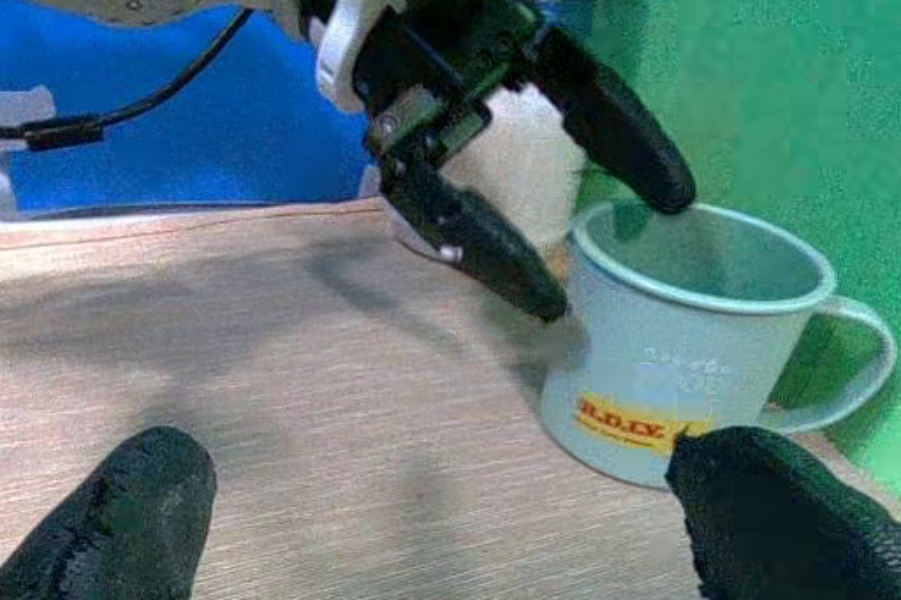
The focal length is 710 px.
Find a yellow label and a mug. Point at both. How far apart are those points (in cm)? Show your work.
Yellow label: at (629, 426), depth ~ 24.5 cm
Mug: at (695, 303), depth ~ 20.8 cm
Gap across the image ~ 3.9 cm
Depth gap = 24.5 - 20.8 = 3.7 cm
Distance = sqrt(gap across the image**2 + depth gap**2) = sqrt(3.9**2 + 3.7**2) = 5.4 cm
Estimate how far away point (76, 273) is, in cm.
35.8
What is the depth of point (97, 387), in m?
0.286
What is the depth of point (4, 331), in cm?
31.4
